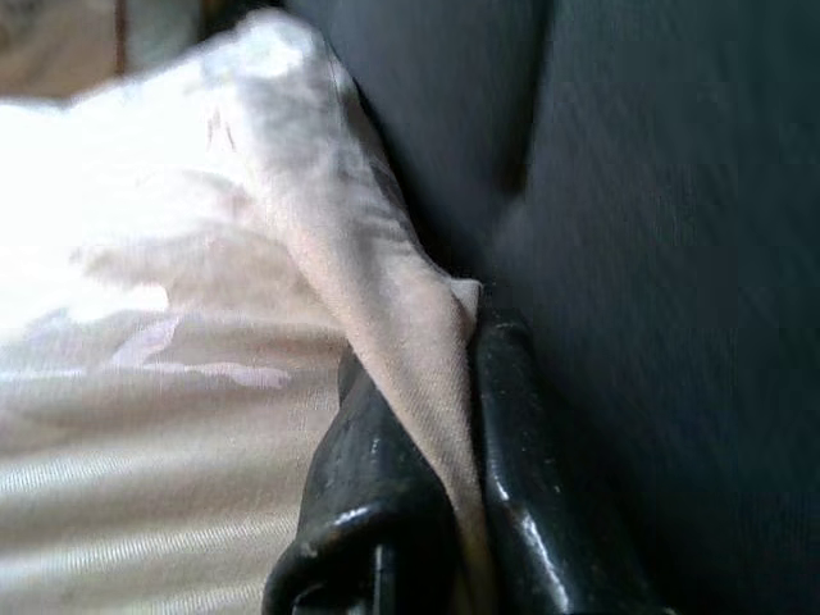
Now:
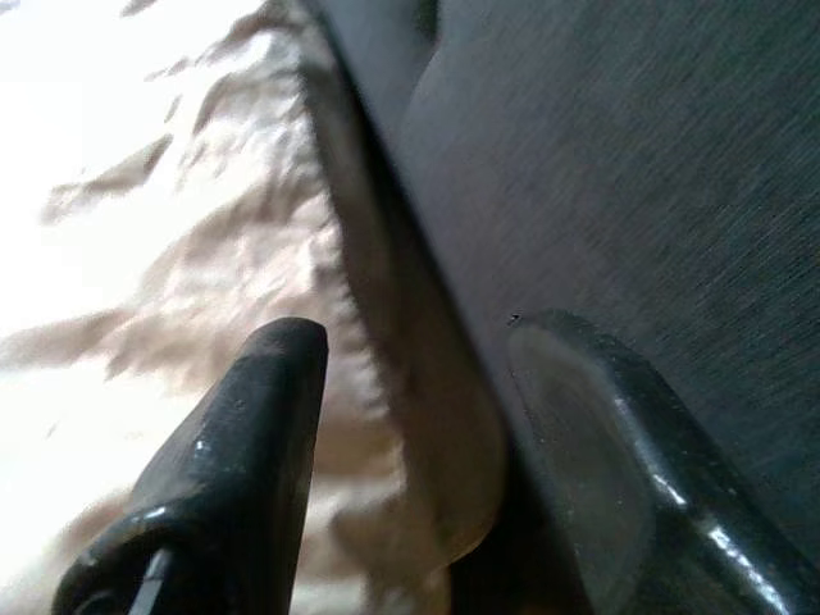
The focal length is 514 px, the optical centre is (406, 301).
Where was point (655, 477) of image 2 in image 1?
on the gripper
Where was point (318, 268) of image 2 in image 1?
hidden
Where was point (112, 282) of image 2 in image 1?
hidden
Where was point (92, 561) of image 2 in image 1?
on the gripper
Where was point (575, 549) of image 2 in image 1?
on the gripper
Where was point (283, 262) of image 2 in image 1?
hidden
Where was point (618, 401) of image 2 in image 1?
on the gripper
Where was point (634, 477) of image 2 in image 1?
on the gripper
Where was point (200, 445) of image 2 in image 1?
on the gripper
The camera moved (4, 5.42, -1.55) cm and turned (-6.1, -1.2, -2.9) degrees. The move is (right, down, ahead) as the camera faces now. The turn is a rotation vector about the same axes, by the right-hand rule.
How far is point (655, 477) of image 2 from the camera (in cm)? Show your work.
Same point in image 1: it moves with the camera, so can't triangulate
Depth ≈ 5.8 cm
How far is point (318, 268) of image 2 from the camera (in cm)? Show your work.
Same point in image 1: hidden, so can't triangulate
Depth ≈ 22.7 cm
